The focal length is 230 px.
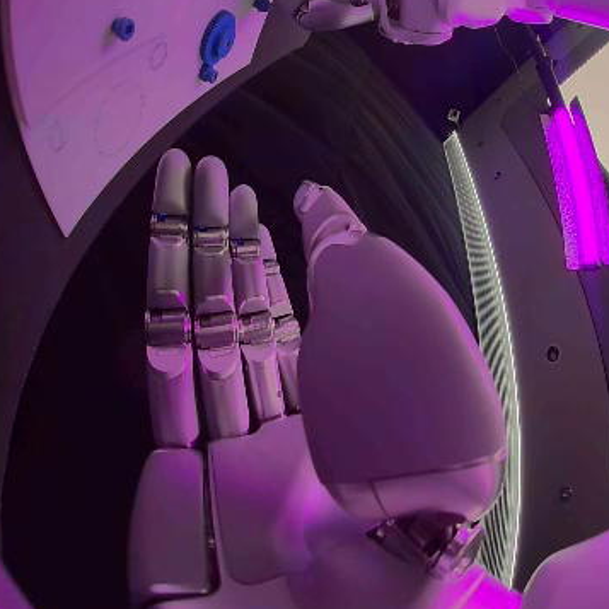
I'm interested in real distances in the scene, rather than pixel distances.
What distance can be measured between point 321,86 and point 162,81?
3.856 feet

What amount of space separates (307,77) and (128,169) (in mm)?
1133

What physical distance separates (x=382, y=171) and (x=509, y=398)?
4.345ft

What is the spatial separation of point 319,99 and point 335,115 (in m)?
0.104

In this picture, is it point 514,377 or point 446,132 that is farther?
point 446,132

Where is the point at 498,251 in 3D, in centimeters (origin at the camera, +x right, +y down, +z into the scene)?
(148.4, -29.7, 134.6)

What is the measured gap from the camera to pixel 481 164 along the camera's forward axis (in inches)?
66.44

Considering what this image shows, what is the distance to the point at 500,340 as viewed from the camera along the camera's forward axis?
115.7cm

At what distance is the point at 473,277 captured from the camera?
1493 mm

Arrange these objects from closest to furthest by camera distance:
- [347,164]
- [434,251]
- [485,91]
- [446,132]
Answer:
1. [347,164]
2. [434,251]
3. [485,91]
4. [446,132]

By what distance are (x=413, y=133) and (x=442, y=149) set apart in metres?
0.973

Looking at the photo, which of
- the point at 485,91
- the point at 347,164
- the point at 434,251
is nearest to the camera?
the point at 347,164

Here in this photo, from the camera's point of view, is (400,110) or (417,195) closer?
(417,195)

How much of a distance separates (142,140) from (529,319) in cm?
180.0

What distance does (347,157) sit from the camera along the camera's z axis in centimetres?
97.7

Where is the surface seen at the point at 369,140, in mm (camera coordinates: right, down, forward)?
(370, -763, 1165)

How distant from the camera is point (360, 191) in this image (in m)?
0.970

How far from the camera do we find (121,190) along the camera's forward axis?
0.239m

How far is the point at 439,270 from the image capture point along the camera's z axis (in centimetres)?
123.6

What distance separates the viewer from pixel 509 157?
136.2 centimetres

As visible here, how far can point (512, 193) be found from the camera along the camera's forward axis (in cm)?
129.4

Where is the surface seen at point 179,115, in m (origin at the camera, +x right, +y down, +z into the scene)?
(-0.194, -0.222, 0.273)
